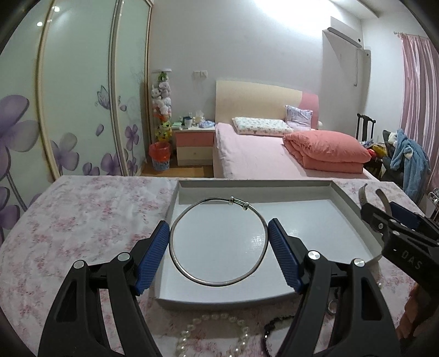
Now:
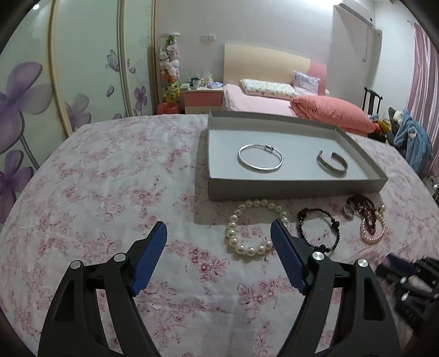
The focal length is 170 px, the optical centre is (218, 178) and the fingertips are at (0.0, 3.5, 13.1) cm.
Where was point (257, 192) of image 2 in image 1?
[214, 307]
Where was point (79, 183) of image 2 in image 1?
[48, 255]
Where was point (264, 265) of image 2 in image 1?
out of view
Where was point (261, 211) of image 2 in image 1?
[220, 323]
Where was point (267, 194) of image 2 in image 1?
[230, 306]
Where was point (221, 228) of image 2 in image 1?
[173, 341]
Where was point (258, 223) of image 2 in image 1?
[214, 338]
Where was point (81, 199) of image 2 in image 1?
[49, 275]
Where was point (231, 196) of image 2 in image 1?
[184, 309]
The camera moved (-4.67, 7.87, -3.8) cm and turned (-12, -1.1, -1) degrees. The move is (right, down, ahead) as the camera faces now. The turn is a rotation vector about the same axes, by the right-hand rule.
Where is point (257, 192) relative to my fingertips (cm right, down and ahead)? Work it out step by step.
In image 1: (214, 307)
Lens distortion: too large to triangulate
Depth by eye: about 18.7 cm
Right of the camera = (x - centre x) * depth / focal length = (257 - 218) * 18.7 / 170 = 4.3 cm
Down from the camera = (y - centre y) * depth / focal length = (192 - 178) * 18.7 / 170 = 1.5 cm
From the fingertips = (right, down, depth) - fingertips = (4.3, 1.5, 18.7) - (0.0, 3.5, 13.1) = (4.3, -2.0, 5.6) cm
Between the fingers? no
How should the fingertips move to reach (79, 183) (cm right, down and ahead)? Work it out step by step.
In image 1: (48, 255)
Lens distortion: too large to triangulate
Depth by eye: about 20.3 cm
Right of the camera: about -22.3 cm
Down from the camera: about 0.8 cm
From the fingertips = (right, down, depth) - fingertips = (-22.3, 0.8, 20.3) - (0.0, 3.5, 13.1) = (-22.3, -2.7, 7.2) cm
Between the fingers? no
